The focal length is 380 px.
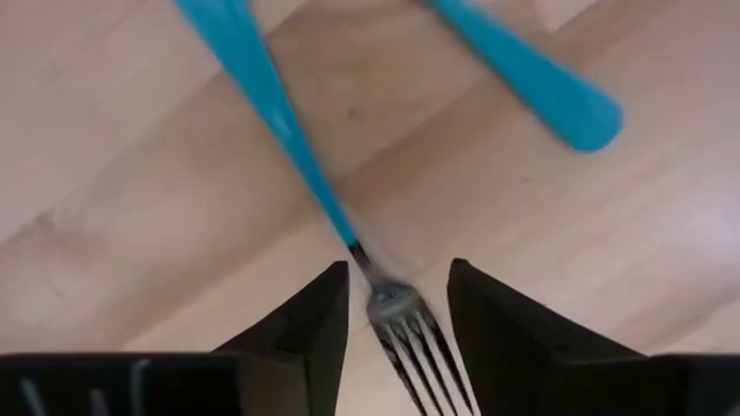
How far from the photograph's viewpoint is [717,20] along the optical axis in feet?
0.356

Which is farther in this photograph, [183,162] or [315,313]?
[183,162]

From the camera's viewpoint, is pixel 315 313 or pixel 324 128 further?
pixel 324 128

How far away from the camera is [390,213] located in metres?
0.123

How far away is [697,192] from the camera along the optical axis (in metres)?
0.130

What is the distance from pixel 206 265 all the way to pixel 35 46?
0.075 metres

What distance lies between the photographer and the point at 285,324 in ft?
0.220

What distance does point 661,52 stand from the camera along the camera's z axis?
111 millimetres

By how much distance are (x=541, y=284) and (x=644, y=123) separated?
64mm

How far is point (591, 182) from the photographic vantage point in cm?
12.5

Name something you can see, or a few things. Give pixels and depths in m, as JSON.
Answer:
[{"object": "wooden table", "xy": [105, 151], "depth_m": 0.108}, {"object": "thin blue-handled fork", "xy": [303, 163], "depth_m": 0.114}]

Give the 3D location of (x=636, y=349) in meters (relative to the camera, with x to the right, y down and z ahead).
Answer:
(0.113, 0.058, 0.156)

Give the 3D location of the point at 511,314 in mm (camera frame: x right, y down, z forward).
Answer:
(28, 20, 72)

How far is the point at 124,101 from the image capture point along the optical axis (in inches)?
4.08

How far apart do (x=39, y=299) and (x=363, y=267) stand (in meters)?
0.109

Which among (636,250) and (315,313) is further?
(636,250)

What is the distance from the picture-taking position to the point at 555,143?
119 mm

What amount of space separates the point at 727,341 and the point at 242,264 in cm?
20.1
